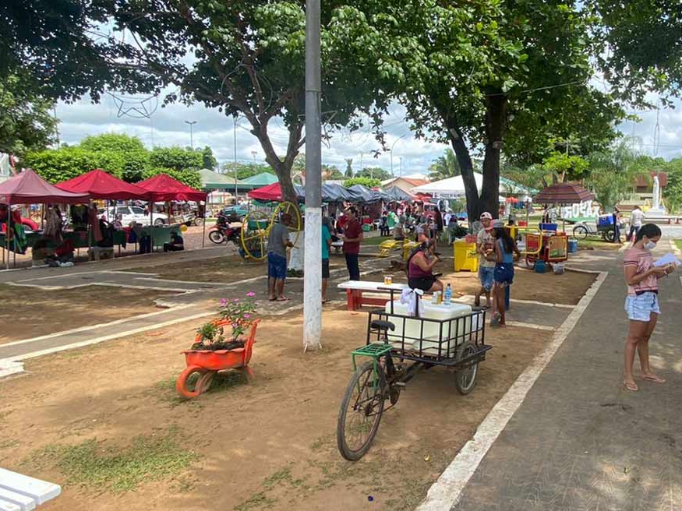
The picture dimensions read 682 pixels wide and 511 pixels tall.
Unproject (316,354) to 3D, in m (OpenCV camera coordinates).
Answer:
(-0.29, 1.19, 6.85)

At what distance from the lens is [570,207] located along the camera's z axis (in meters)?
43.4

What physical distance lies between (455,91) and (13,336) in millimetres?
10783

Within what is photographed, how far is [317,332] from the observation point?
696cm

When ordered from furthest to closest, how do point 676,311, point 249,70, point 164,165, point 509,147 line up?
point 164,165
point 509,147
point 249,70
point 676,311

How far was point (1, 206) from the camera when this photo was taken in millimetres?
17816

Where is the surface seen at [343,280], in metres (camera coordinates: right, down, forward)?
(0.06, 0.57, 13.07)

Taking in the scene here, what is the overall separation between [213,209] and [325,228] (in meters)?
44.4

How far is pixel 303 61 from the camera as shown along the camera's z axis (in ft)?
31.3

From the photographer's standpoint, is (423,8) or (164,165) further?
(164,165)

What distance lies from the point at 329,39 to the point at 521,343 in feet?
18.1

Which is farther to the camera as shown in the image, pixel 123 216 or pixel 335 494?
pixel 123 216

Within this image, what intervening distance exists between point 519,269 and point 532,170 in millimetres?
33156

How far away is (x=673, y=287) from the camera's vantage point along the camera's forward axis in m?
12.1

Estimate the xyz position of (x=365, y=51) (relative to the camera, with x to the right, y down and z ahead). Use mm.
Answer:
(394, -3293, 9132)

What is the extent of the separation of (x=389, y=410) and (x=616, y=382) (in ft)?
8.21

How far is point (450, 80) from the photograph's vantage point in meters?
12.7

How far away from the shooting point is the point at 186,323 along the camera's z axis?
8855 millimetres

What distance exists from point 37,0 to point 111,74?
3.02 meters

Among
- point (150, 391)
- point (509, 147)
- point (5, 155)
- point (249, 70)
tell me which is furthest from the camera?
point (5, 155)

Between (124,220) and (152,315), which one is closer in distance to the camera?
(152,315)

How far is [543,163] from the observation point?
31.7 metres

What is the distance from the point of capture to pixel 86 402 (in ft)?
18.1
